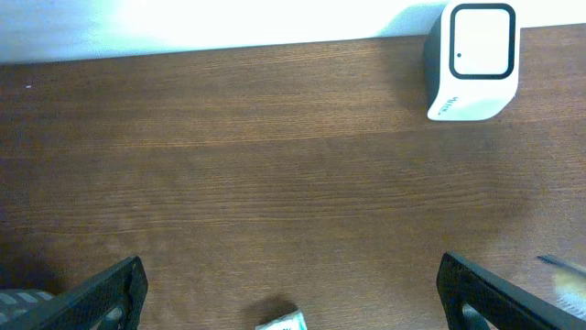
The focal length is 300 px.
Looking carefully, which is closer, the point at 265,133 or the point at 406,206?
the point at 406,206

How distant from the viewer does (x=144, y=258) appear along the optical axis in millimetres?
353

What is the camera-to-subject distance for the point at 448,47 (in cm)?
33.9

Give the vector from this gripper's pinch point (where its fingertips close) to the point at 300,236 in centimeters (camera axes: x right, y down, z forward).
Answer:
(0.9, 5.0, 26.1)

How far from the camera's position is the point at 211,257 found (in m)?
0.352

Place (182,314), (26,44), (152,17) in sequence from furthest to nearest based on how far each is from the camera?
(26,44)
(152,17)
(182,314)

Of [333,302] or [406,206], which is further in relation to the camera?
[406,206]

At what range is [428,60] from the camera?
398 mm

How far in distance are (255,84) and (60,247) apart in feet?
1.048

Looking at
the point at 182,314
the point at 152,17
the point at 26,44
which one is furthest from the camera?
the point at 26,44

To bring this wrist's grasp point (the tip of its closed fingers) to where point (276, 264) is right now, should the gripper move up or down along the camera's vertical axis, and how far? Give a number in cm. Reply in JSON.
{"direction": "down", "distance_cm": 8.2}

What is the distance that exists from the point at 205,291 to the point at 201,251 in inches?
1.79

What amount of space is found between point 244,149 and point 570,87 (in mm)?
456

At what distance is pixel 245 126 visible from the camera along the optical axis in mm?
399

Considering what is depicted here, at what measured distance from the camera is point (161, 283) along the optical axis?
34.4 centimetres

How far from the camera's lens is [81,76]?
1.398 feet

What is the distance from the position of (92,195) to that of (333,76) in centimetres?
35.5

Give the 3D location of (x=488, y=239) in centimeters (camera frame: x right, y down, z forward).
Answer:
(23.1, 8.8, 35.1)

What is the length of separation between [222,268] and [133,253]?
0.110 meters

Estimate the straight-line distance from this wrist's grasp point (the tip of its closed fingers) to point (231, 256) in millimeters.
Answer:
276

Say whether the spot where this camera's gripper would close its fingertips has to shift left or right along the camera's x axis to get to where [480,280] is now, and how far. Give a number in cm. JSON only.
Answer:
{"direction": "right", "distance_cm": 4.9}

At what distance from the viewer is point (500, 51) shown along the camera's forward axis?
337 millimetres

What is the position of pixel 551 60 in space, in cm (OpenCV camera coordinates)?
(36.7, -14.9, 41.9)

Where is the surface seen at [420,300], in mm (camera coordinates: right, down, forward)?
(143, 152, 333)

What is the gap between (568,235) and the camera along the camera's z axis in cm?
35.1

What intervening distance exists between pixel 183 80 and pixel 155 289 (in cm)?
27.6

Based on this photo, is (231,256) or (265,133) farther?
(265,133)
